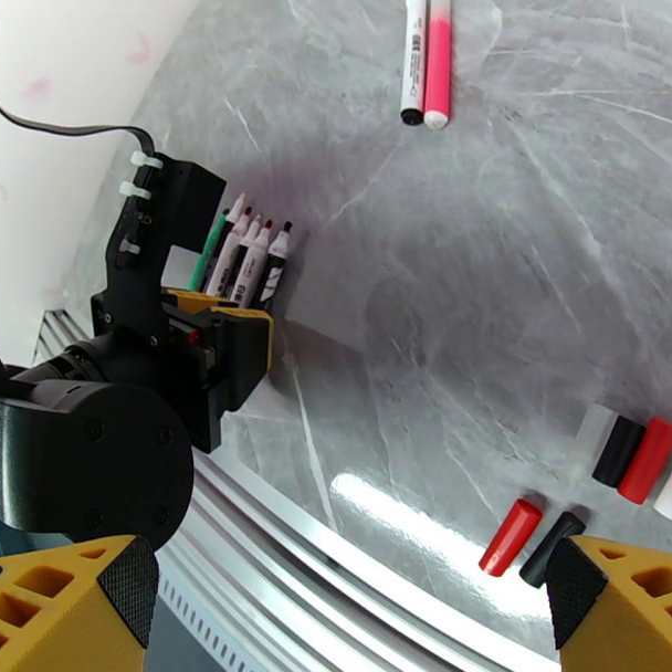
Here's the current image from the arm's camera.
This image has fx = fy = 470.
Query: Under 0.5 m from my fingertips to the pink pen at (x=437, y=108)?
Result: yes
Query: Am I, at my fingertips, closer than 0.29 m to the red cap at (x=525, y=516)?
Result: yes
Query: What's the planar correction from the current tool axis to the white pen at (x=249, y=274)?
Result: It's 0.074 m to the left and 0.027 m down.
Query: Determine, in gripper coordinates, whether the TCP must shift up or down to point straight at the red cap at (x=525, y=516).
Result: For pointing at the red cap at (x=525, y=516), the required vertical shift in the tool frame is down.
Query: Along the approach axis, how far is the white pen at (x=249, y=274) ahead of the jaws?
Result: I'd say 0.258 m.
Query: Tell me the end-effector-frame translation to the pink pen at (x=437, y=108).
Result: The hand-frame displacement from the fingertips to the pink pen at (x=437, y=108) is 0.053 m to the right, 0.091 m up and 0.244 m forward.
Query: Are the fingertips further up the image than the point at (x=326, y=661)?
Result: Yes.
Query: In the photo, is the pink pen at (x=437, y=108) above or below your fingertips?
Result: The pink pen at (x=437, y=108) appears above the fingertips in the photo.
